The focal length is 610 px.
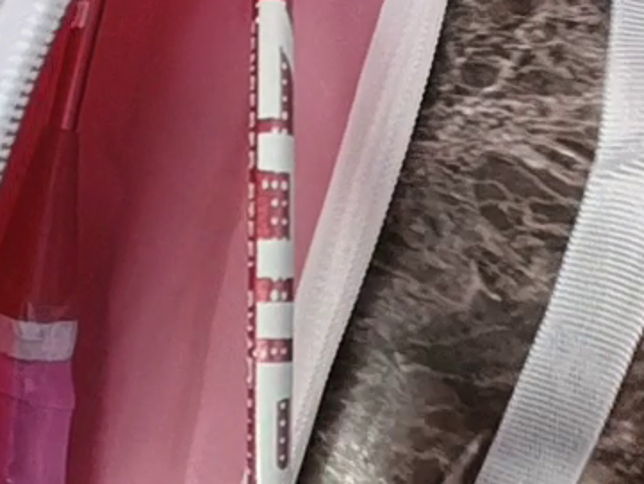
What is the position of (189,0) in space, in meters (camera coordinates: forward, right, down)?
(0.143, -0.032, -0.061)

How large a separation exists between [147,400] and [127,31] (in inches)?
3.74

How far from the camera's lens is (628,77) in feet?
0.346

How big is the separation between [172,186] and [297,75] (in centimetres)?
4.1

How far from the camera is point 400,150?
124 mm

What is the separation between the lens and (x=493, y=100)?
4.60 inches

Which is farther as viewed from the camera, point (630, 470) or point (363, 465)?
point (363, 465)

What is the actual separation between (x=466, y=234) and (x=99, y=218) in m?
0.092

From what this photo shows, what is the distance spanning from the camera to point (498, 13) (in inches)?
4.58

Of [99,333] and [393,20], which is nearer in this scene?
[393,20]

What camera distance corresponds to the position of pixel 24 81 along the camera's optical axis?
9.0 cm

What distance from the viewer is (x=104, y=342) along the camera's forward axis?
0.148m

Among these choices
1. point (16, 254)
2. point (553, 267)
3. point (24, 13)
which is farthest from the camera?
point (16, 254)

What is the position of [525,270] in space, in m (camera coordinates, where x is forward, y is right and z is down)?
(0.113, 0.039, 0.005)

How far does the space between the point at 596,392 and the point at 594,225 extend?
3.1 centimetres

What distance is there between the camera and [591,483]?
0.105 m

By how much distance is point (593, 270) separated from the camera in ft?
0.354

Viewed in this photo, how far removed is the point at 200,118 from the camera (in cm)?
14.2

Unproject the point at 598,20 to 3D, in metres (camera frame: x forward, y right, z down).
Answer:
(0.108, 0.055, -0.043)

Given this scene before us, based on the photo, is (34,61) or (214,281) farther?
(214,281)

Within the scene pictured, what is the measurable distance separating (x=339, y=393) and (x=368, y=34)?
77 millimetres

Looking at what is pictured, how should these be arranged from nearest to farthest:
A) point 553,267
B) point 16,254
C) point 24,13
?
point 24,13
point 553,267
point 16,254

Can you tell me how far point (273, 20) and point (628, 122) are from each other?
0.069 metres
